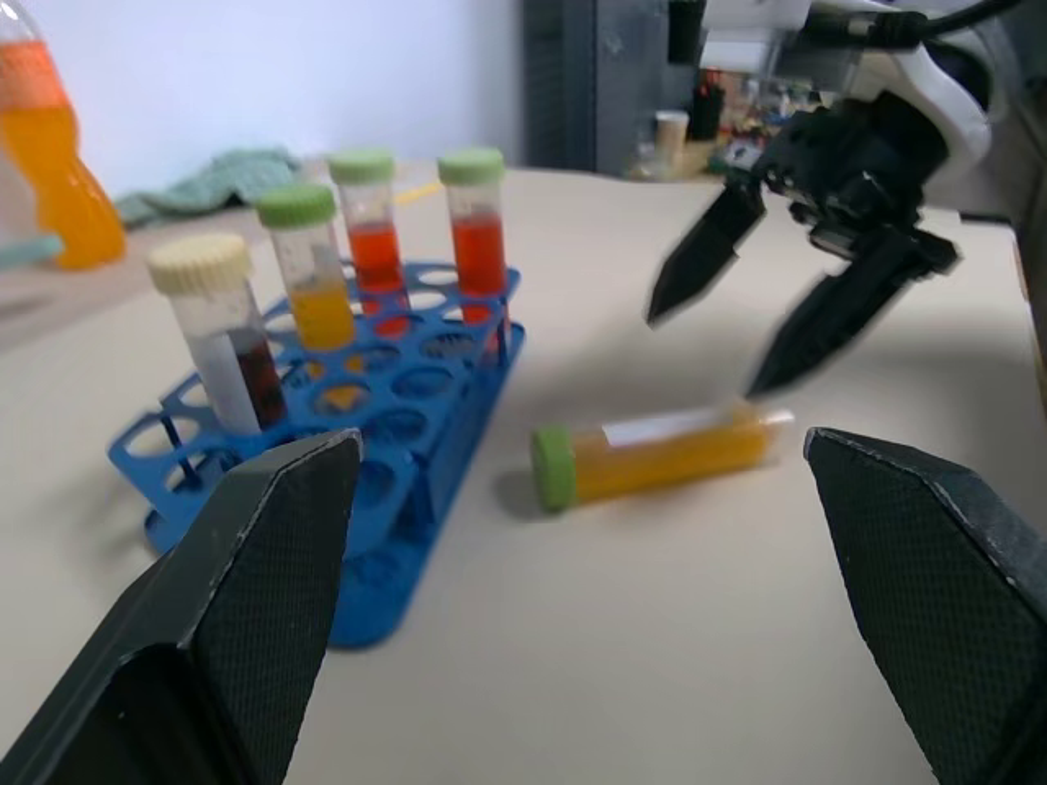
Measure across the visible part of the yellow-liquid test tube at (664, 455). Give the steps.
Actual size: about 3.0 cm
Opposite edges: (659, 415), (668, 485)
Size in pixels = sqrt((668 - 659)^2 + (485 - 415)^2) = 71 px
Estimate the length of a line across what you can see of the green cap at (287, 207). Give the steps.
Actual size: about 3.1 cm
Opposite edges: (258, 213), (332, 199)
Size in pixels = sqrt((332 - 258)^2 + (213 - 199)^2) = 75 px
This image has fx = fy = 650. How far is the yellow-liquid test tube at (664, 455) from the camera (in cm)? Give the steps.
Depth = focal length * actual size / size in pixels = 650 * 3.0 / 71 = 27.5 cm
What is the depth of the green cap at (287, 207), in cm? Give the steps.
Depth = focal length * actual size / size in pixels = 650 * 3.1 / 75 = 26.9 cm
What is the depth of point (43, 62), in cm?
51.5
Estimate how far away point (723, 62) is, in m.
0.214
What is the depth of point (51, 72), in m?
0.522
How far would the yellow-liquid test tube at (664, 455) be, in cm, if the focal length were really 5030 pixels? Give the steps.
Depth = focal length * actual size / size in pixels = 5030 * 3.0 / 71 = 212.5 cm
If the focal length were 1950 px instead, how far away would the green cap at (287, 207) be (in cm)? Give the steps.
Depth = focal length * actual size / size in pixels = 1950 * 3.1 / 75 = 80.6 cm
